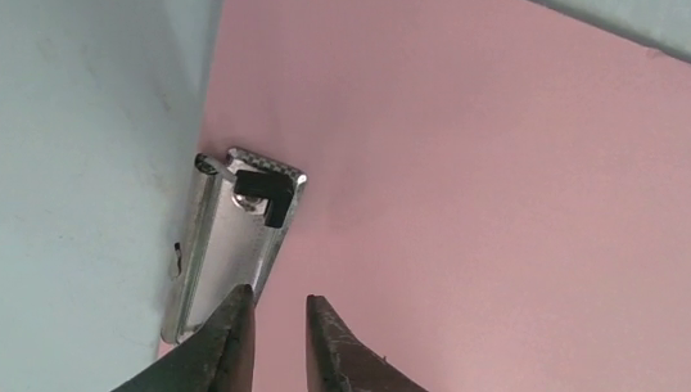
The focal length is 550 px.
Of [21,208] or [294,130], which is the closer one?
[294,130]

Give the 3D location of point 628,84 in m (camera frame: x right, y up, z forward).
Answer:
(0.056, 0.022, 0.119)

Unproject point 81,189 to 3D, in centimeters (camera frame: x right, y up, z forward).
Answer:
(-8.6, 0.2, 17.1)

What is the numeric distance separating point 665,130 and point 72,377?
266mm

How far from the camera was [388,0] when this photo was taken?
4.63 inches

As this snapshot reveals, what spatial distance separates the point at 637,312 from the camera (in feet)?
0.515

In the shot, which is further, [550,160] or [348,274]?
[348,274]

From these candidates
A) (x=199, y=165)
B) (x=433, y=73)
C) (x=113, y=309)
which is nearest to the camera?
(x=433, y=73)

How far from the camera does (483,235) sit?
0.495 ft

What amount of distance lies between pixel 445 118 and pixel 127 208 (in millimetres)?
104

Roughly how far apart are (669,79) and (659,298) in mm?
64

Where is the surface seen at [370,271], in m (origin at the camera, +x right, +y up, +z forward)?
(0.007, -0.023, 0.168)

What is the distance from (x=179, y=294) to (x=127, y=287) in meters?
0.029

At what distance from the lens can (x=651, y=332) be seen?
16.0 cm

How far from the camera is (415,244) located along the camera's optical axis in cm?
15.7

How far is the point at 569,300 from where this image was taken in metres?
0.159

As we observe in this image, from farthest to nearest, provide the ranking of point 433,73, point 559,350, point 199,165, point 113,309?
point 113,309 > point 559,350 > point 199,165 > point 433,73

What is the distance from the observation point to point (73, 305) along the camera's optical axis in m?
0.216

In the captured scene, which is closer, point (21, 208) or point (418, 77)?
point (418, 77)

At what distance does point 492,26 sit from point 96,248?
0.148m

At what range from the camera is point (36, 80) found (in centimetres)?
14.7

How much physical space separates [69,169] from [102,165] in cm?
1.3

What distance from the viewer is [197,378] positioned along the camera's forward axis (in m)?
0.083
